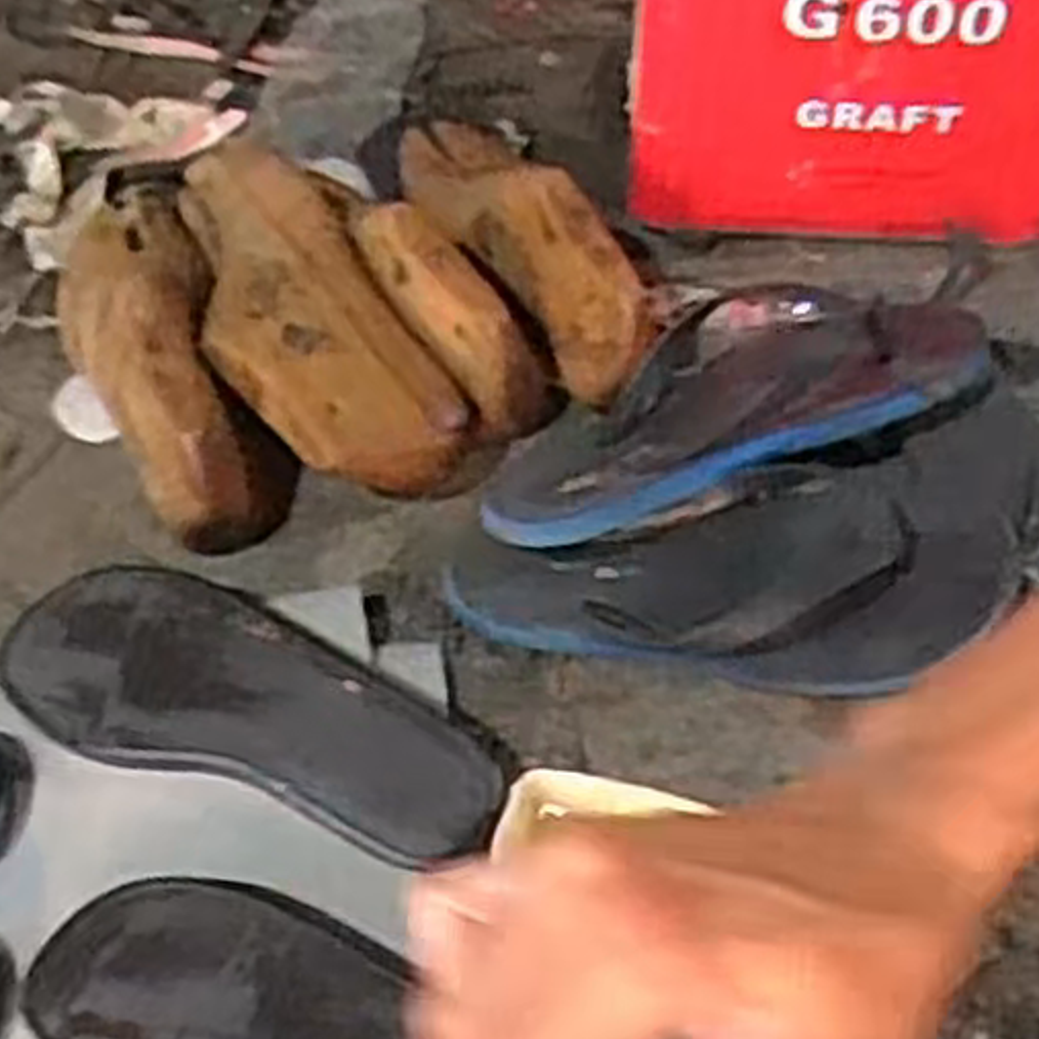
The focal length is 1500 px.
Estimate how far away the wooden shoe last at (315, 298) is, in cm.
76.5
